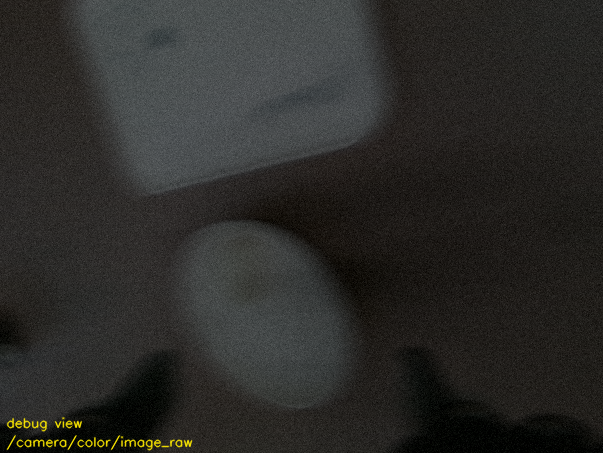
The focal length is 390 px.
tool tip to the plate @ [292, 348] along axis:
19.0 cm
